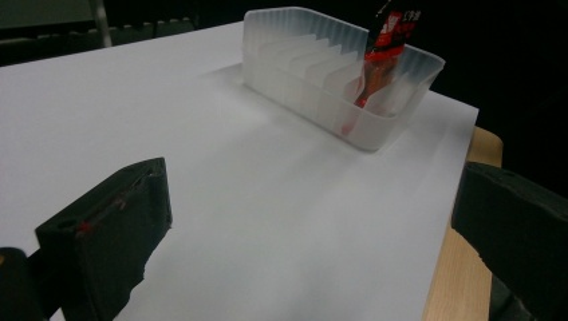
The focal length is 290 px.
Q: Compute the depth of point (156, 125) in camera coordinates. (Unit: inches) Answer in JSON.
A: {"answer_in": 12.1}
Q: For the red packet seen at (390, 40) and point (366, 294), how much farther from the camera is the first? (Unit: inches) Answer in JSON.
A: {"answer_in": 4.0}
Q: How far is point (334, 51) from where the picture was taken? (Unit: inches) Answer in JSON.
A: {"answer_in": 16.5}
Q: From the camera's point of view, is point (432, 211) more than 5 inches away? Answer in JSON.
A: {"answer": true}
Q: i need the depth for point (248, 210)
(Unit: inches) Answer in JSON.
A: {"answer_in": 9.5}
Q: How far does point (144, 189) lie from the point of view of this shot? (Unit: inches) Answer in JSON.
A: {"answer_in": 3.0}
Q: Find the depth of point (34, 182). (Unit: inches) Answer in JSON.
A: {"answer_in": 8.9}
